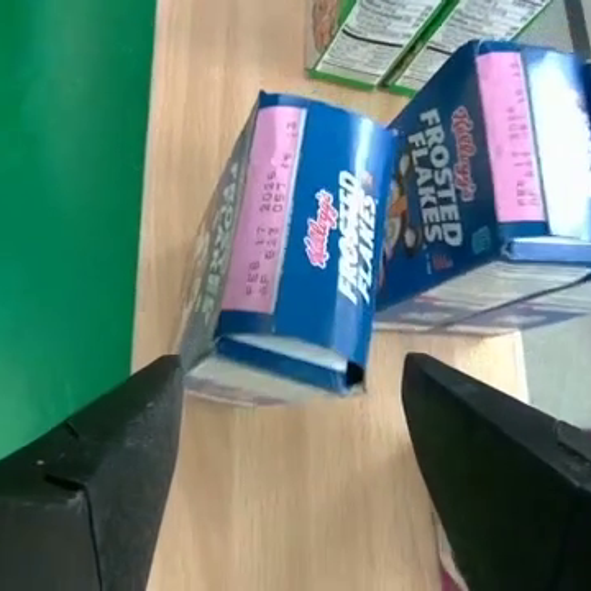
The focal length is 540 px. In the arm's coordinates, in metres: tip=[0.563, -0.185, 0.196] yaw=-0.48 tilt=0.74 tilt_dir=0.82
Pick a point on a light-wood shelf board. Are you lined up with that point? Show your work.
Light-wood shelf board: at (274, 491)
Where the gripper would land if it went straight down: (204, 439)
Error right in the image ≈ 0.032 m
Error up in the image ≈ -0.022 m
Image right, in the arm's axes = (cos(yaw), sin(yaw)) = (cos(-0.48), sin(-0.48)) = (0.887, -0.462)
Image up, in the arm's axes = (-sin(yaw), cos(yaw)) = (0.462, 0.887)
Move = error right × image right + error up × image up = 0.032 × (0.887, -0.462) + (-0.022) × (0.462, 0.887) = (0.018, -0.034) m
Target = tip + move = (0.563, -0.185) + (0.018, -0.034) = (0.581, -0.219) m
Distance to move = √(0.018² + (-0.034)²) = 0.038 m
Lined up (within 0.02 m)? 0.038 ≥ 0.02, so no
